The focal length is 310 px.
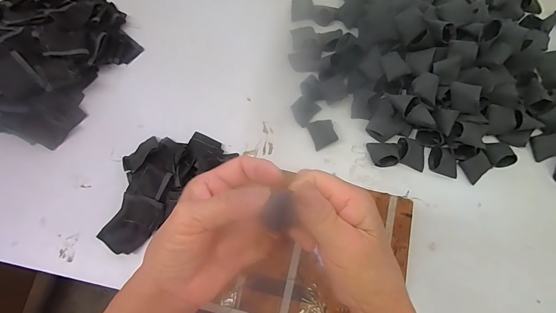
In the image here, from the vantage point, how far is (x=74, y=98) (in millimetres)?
457

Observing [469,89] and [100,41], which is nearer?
[469,89]

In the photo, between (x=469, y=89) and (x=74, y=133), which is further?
(x=74, y=133)

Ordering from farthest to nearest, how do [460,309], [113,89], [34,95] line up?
[113,89], [34,95], [460,309]

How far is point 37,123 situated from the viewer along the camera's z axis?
0.44 m

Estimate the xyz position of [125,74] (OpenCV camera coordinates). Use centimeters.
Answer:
(-23.9, -12.8, 49.3)

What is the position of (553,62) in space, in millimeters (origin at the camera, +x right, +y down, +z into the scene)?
(429, -145, 489)

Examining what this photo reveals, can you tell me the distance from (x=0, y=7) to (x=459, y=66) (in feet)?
2.17

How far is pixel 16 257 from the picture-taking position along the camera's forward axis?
1.305 feet

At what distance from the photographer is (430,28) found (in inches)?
17.21

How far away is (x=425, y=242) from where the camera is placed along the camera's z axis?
1.337 ft

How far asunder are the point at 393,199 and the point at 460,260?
0.365 feet

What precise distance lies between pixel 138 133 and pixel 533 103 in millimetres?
556

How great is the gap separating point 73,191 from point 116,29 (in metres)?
0.26

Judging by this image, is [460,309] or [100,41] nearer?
[460,309]

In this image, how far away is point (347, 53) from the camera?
45.6 centimetres

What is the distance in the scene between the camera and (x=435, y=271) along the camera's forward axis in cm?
39.7

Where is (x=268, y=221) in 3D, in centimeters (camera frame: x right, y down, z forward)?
(-0.6, 4.1, 19.7)

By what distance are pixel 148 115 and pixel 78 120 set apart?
0.326ft

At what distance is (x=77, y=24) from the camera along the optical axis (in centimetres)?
46.5

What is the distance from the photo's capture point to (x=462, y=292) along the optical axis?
39.0 centimetres

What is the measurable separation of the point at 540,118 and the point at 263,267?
1.410 feet

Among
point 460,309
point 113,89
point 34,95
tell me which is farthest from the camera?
point 113,89
